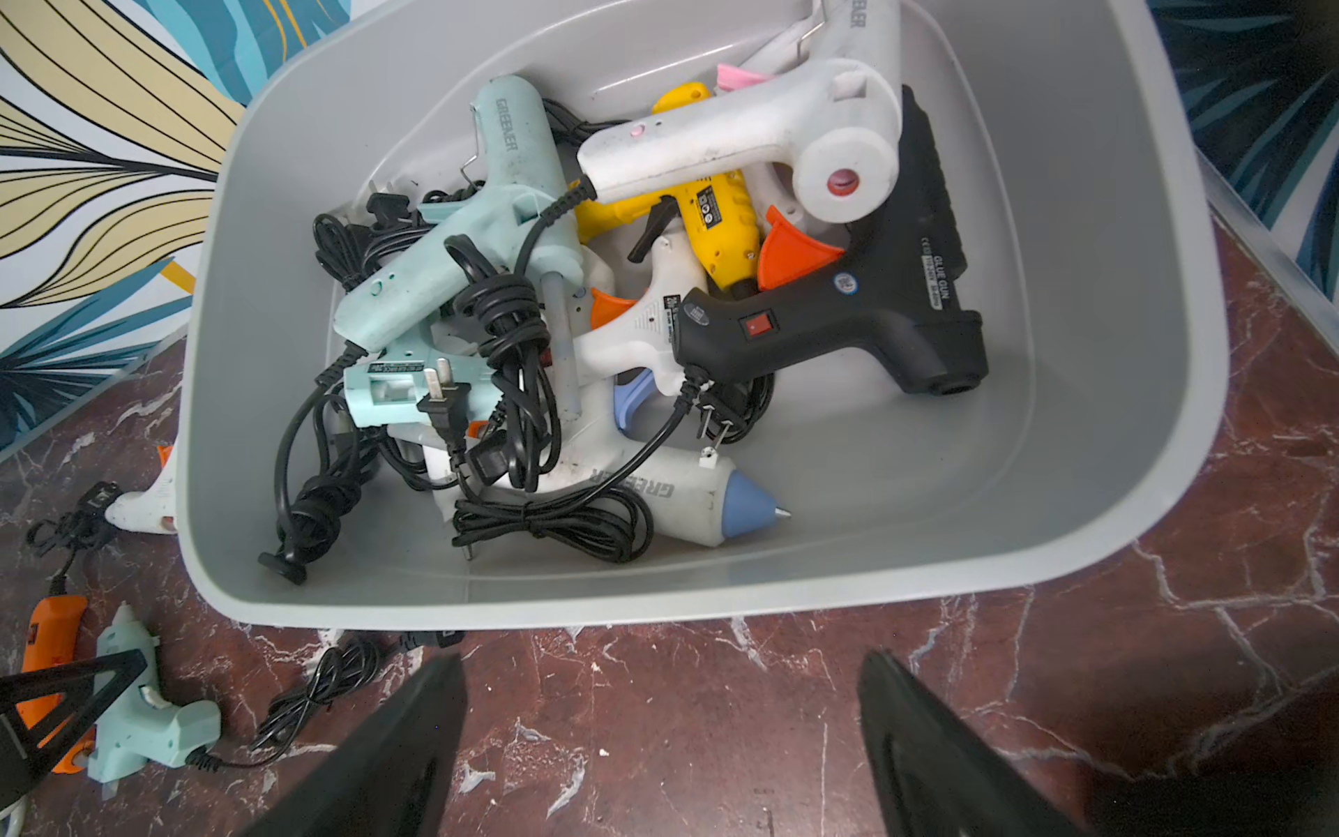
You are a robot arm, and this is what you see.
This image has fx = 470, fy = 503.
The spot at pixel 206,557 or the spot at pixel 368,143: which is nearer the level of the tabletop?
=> The spot at pixel 368,143.
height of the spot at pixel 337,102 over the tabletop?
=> ~6.9cm.
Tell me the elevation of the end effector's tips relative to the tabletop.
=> ~16.6cm.
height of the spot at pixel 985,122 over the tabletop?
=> ~1.5cm.
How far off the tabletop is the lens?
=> ~26.5cm.
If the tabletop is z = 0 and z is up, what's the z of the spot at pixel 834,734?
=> ~0.0cm.
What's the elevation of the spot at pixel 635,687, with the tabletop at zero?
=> ~0.0cm.
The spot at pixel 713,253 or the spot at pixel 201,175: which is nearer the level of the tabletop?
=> The spot at pixel 713,253.
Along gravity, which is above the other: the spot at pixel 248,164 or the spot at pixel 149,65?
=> The spot at pixel 149,65.
